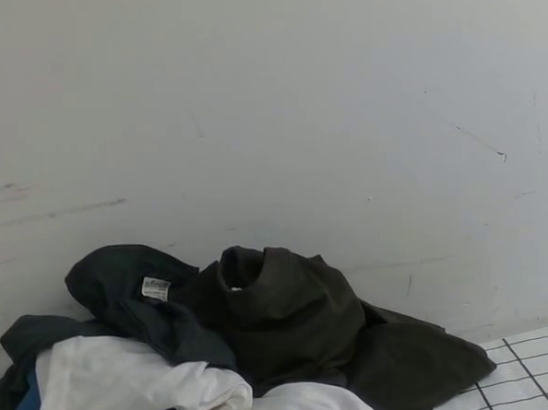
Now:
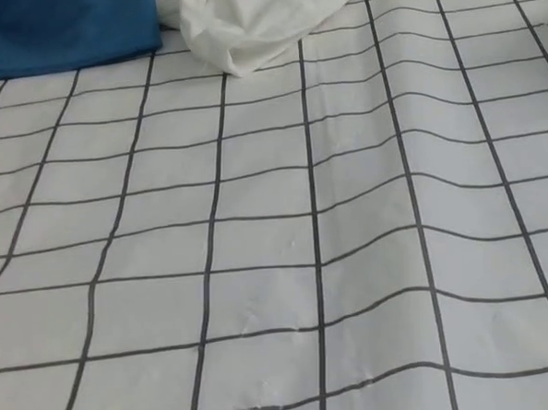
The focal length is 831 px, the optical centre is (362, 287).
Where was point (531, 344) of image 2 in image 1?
out of view
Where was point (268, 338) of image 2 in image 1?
out of view
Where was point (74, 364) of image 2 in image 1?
out of view
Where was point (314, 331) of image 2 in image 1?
out of view
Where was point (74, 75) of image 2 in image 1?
out of view
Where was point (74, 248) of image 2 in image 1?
out of view
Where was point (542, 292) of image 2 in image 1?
out of view
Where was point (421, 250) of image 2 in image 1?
out of view
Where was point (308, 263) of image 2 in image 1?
out of view
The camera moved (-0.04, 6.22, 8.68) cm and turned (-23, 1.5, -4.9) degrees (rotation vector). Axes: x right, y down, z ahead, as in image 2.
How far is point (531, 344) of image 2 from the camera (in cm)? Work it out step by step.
Same point in image 1: out of view, so can't triangulate
Depth ~ 30.9 cm
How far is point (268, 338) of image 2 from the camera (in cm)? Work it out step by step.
Same point in image 1: out of view, so can't triangulate
Depth ~ 32.8 cm
